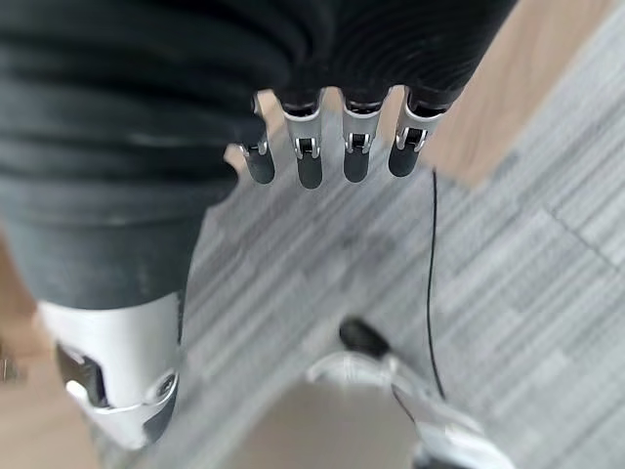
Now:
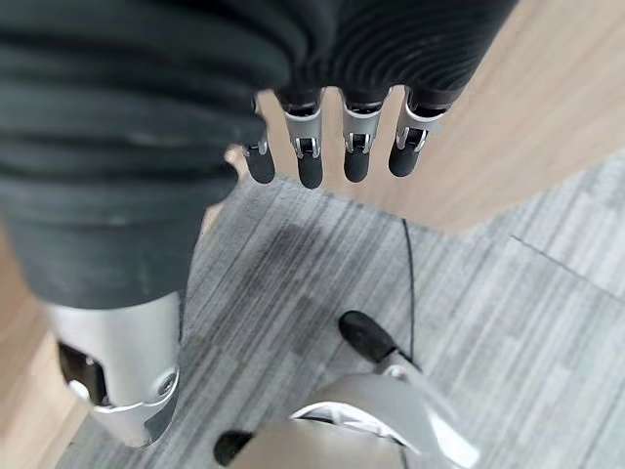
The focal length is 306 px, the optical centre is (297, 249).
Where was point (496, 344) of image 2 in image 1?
[494, 311]
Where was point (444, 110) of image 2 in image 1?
on the gripper
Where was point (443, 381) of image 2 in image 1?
[429, 332]
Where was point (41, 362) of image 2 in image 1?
hidden
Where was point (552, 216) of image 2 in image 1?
[597, 197]
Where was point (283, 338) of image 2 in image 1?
[291, 257]
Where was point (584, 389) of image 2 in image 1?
[583, 382]
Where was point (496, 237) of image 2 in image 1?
[526, 206]
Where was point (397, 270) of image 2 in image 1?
[411, 219]
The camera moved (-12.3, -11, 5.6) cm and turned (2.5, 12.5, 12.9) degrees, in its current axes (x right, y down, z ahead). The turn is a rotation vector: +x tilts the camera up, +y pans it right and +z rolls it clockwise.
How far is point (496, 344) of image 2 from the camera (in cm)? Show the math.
Match in image 1: (494, 311)
Lens distortion: small
Corrected for the turn = (494, 311) rotated by (-2.5, -12.5, -12.9) degrees = (420, 283)
Shift in x = 420 − 496 = -76 px
Pixels from centre = 420 − 297 = 123 px
Depth = (focal length × move right − pixels from centre × move ahead) ÷ shift = (306 × (-12.3) − 123 × 5.6) ÷ (-76) = (-3763.8 − 688.8) ÷ (-76) = -4452.6 ÷ (-76) = 58.6 cm
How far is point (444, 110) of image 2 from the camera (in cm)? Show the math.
Match in image 1: it moves with the camera, so can't triangulate
Estimated depth ≈ 11.8 cm
